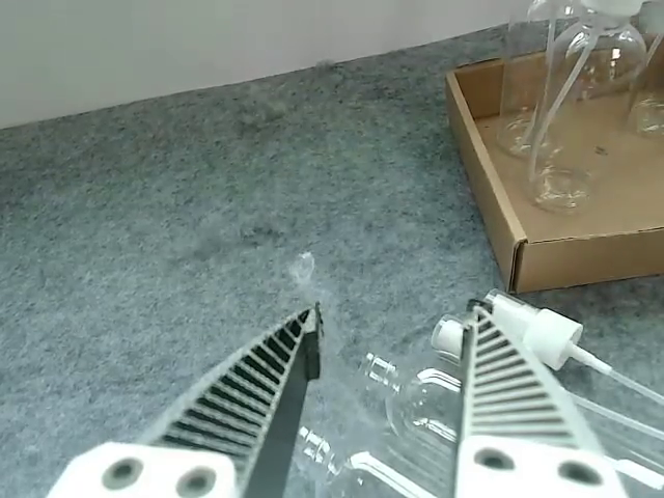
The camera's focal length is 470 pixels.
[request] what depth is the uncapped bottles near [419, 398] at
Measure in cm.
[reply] That's 21.6cm.
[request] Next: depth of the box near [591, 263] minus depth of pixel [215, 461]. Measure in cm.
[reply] Close to 14.5cm.
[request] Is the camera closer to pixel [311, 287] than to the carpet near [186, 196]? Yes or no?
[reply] yes
